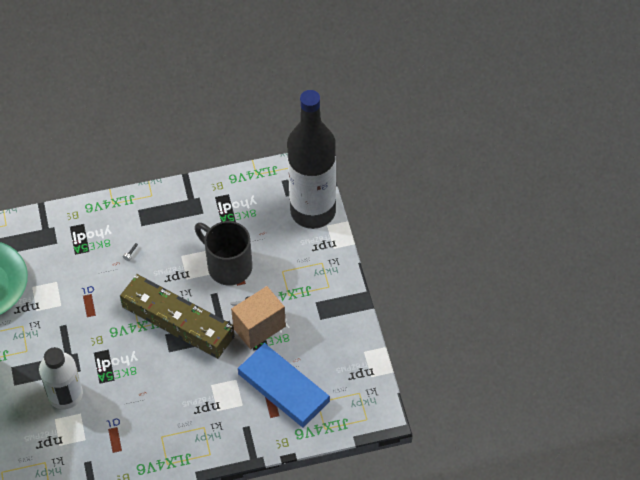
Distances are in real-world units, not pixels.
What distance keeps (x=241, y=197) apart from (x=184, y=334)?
0.945ft

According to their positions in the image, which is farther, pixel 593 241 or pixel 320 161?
pixel 593 241

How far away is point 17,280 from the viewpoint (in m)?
2.644

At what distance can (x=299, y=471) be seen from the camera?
134.58 inches

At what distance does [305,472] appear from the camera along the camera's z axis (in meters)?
3.417

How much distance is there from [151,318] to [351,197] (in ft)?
4.141

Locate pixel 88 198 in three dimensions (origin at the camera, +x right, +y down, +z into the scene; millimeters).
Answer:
(-386, -69, 2745)

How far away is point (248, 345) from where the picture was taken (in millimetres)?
2580

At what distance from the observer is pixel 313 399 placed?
2511 mm

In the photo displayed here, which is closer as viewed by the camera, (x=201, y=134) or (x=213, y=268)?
(x=213, y=268)

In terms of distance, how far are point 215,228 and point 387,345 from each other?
3.398 ft

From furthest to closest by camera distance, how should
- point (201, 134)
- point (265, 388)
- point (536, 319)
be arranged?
1. point (201, 134)
2. point (536, 319)
3. point (265, 388)

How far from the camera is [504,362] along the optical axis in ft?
11.655

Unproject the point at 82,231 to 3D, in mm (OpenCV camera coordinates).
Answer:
(-391, -14, 2709)

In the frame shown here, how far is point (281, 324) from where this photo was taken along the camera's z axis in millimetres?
2589

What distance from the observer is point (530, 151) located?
3.857 metres

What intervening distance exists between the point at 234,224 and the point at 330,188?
0.164m
